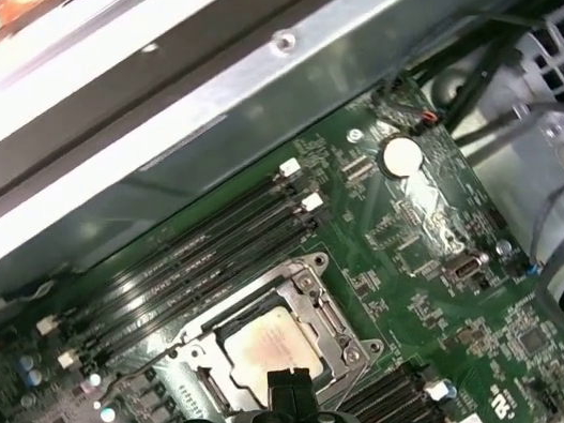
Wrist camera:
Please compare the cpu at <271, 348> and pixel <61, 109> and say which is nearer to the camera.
pixel <61, 109>

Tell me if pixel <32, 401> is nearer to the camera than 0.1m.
no

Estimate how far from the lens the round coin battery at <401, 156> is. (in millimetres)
226mm

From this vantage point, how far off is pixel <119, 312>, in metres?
0.224m

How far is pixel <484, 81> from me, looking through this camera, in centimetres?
24.1cm

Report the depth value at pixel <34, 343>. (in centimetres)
22.4cm

